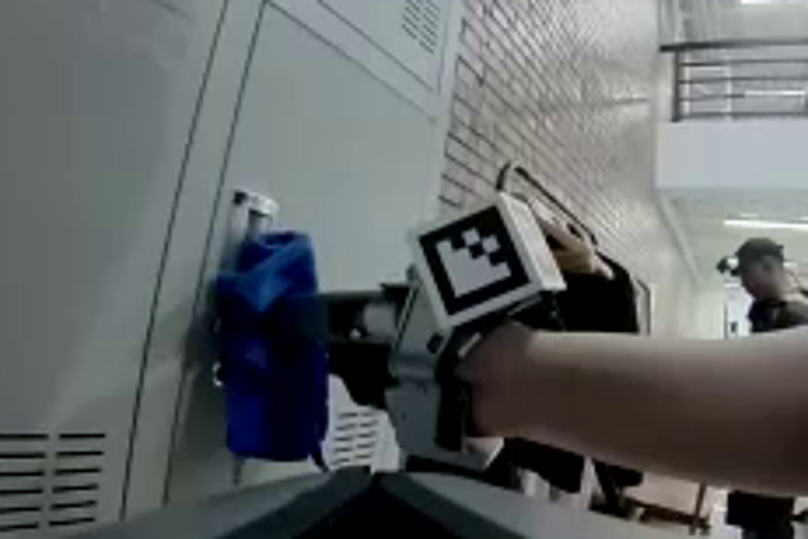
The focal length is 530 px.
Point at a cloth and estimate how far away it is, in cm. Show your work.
Position in the image: (271, 351)
Edges: (215, 351), (327, 351)
Span in pixels = 327 - 215 = 112 px
Real span ≈ 7.7 cm
Depth = focal length · real span / span in pixels = 530 · 7.7 / 112 = 36.4 cm
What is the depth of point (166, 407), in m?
0.320
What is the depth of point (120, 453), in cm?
29.3
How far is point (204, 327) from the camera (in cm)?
34.4
